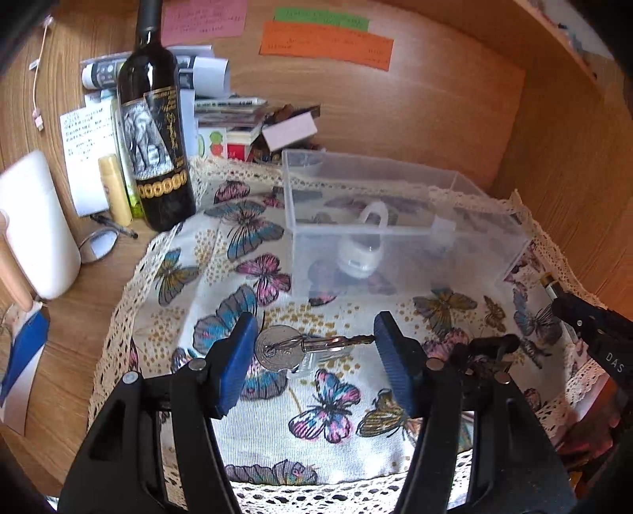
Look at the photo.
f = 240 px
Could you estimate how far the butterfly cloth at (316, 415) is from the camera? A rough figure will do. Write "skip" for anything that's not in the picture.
5 in
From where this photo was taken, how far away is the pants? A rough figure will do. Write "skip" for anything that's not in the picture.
skip
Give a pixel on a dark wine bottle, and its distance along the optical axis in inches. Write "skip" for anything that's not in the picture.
(152, 130), 7 in
